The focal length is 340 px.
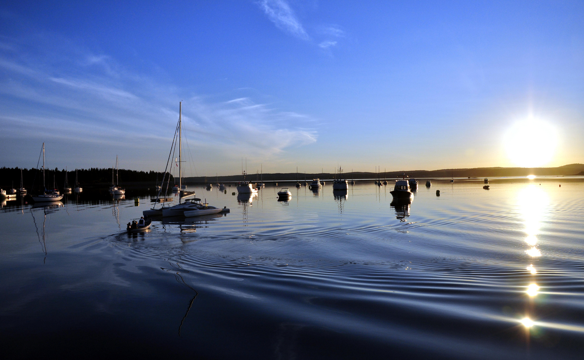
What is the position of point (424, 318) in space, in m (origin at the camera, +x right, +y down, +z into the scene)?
(3.83, 4.02, 9.72)

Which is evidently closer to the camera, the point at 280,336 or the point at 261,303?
the point at 280,336

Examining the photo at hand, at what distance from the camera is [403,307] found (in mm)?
10680

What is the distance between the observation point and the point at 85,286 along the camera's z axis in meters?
14.0

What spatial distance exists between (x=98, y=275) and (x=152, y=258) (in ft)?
13.6

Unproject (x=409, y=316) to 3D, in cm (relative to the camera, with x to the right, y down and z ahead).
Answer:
(350, 403, 995)

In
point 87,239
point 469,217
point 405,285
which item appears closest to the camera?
point 405,285

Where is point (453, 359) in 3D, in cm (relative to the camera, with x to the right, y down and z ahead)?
(360, 400, 750)

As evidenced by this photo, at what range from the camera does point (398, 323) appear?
30.9ft

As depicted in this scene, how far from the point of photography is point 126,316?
1045 cm

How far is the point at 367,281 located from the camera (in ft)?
46.0

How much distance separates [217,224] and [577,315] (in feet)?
107

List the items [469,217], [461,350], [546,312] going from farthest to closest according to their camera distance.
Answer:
[469,217], [546,312], [461,350]

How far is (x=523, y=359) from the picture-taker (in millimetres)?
7434

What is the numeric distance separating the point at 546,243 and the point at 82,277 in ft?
93.8

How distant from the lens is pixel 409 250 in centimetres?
2156

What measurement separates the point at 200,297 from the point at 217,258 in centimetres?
757

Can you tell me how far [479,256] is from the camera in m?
19.6

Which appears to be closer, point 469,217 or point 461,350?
point 461,350

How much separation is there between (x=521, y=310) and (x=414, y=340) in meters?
4.26

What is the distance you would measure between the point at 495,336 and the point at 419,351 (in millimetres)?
2278

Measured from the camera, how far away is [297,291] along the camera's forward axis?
12.6 metres

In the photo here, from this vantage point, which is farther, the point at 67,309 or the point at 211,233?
the point at 211,233
